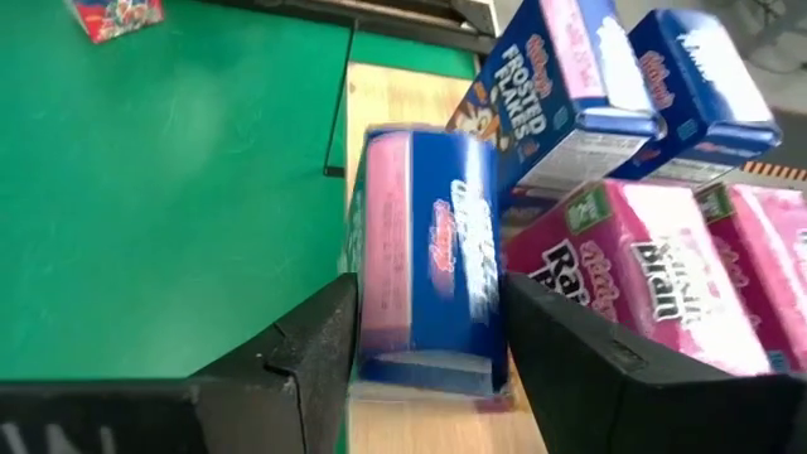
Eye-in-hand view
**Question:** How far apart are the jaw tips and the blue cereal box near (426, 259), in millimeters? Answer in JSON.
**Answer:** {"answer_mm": 14}

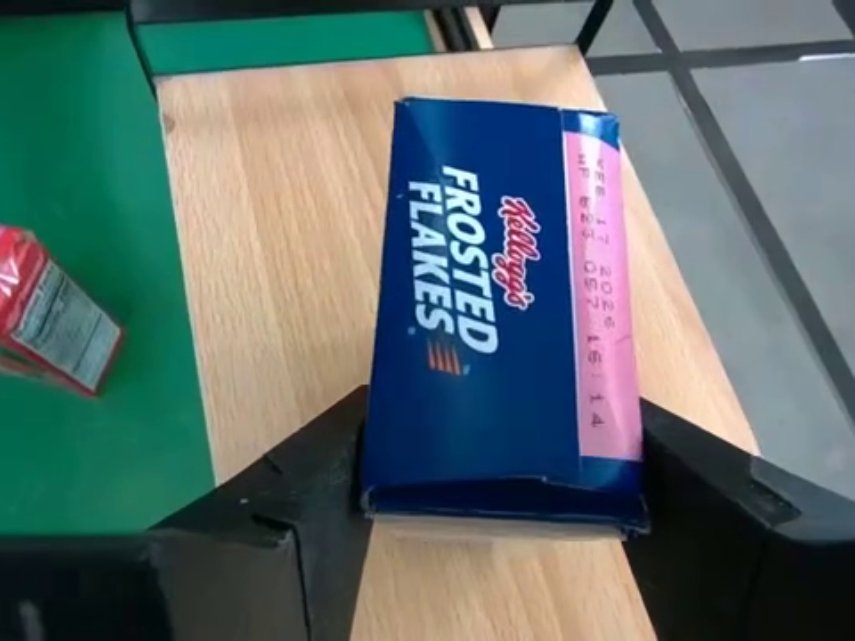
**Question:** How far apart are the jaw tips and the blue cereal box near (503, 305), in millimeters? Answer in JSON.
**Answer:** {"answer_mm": 31}

